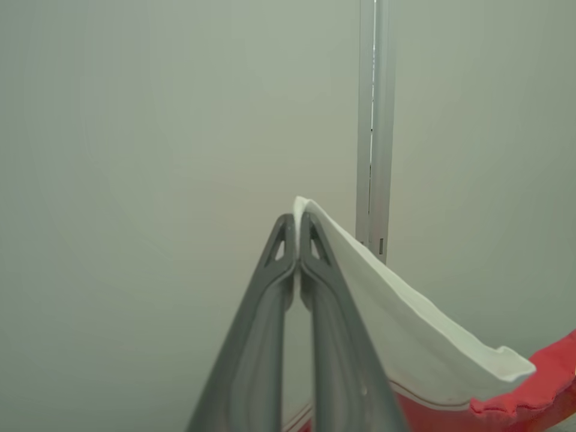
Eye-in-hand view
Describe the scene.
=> A dark grey two-fingered gripper is pinching the tip of a white piece of fabric. The fabric hangs down to the right, where a red piece of cloth shows at the bottom. Behind it are plain pale panels with a vertical metal strip.
Please tell me the depth of the spot at <33, 164> as seen from the camera. I need it in meters. Round it.
=> Roughly 0.42m.
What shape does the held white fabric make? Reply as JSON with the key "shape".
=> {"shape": "triangular"}
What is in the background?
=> The background is plain, pale grey panels with a vertical metal strip between them.
